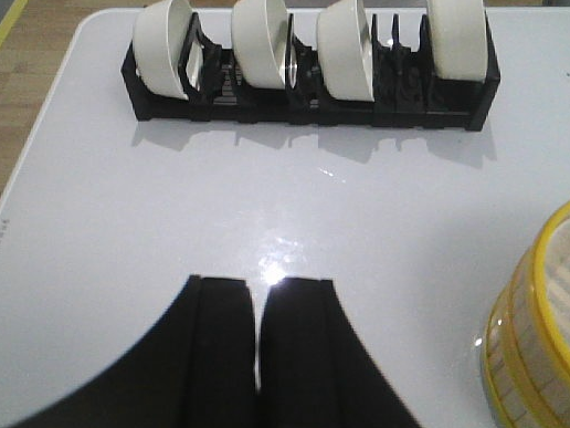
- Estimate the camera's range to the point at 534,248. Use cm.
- 38.4 centimeters.
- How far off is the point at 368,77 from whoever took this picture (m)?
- 0.583 meters, roughly.
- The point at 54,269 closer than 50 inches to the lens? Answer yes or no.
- Yes
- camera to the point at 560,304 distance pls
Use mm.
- About 396 millimeters.
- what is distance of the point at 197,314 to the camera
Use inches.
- I'd estimate 3.8 inches.
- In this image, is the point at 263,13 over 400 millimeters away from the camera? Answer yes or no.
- Yes
